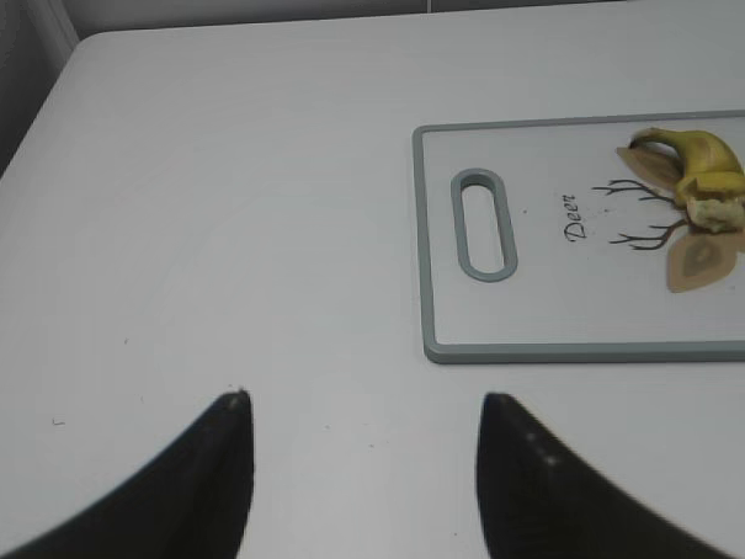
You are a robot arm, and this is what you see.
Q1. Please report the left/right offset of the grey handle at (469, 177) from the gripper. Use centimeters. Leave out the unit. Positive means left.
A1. -8.5

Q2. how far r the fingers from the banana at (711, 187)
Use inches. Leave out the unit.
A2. 15.5

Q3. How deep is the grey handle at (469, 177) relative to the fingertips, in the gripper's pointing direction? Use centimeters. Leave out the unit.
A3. 37.0

